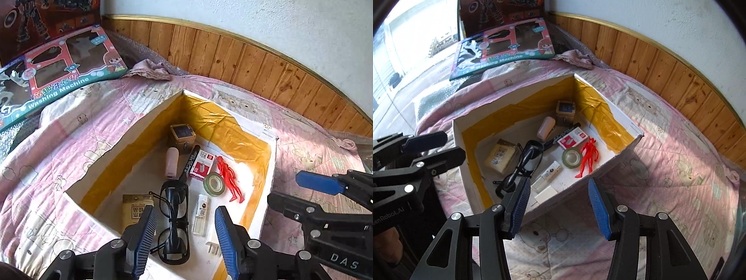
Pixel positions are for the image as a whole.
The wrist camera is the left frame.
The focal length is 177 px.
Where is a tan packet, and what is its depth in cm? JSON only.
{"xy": [136, 210], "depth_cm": 27.4}
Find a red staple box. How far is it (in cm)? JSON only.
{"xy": [202, 167], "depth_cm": 37.0}
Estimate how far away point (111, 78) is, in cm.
48.7
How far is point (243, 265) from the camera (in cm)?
6.6
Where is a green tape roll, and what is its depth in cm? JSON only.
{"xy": [214, 183], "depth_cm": 35.3}
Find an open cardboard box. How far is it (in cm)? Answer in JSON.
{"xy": [127, 156], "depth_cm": 29.0}
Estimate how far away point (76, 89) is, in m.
0.41
